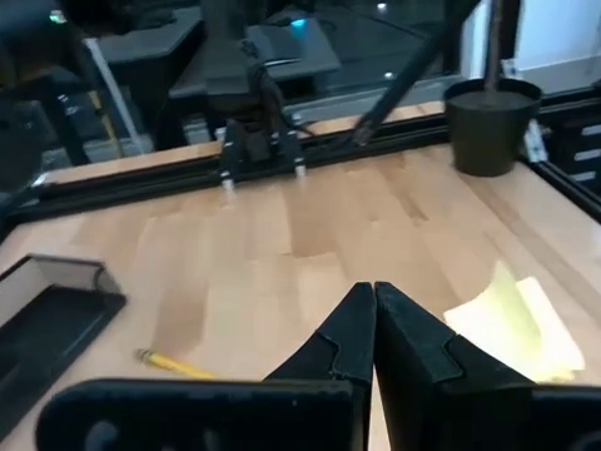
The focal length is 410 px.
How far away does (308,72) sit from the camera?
2.667ft

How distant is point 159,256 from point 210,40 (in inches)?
10.63

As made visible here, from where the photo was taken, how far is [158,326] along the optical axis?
39.6cm

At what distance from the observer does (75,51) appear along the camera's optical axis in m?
0.285

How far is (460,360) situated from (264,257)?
1.303ft

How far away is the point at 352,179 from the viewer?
564 millimetres

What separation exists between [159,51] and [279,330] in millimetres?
679

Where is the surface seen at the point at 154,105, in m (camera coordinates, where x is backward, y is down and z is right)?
(-0.868, -0.248, -0.300)

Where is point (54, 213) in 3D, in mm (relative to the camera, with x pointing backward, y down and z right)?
(-604, -17, -347)

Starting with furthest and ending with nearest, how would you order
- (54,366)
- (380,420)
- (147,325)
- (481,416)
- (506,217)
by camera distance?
(506,217) → (147,325) → (54,366) → (380,420) → (481,416)

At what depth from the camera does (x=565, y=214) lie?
0.427 m

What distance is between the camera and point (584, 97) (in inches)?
24.23

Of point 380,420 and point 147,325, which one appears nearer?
point 380,420

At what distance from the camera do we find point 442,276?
383mm

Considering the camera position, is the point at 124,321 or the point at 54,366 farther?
the point at 124,321

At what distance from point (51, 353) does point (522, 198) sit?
509 millimetres

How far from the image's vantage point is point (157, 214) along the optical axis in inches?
22.41
